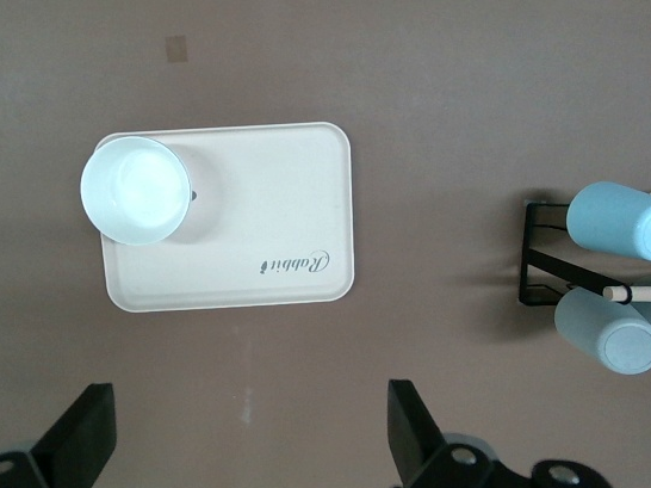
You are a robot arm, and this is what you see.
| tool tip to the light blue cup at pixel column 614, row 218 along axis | 0.286 m |
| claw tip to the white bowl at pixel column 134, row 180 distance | 0.425 m |
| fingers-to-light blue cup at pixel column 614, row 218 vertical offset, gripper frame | 0.034 m up |
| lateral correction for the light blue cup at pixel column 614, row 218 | right |
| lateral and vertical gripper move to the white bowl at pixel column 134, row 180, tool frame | 0.165 m left, 0.069 m up |
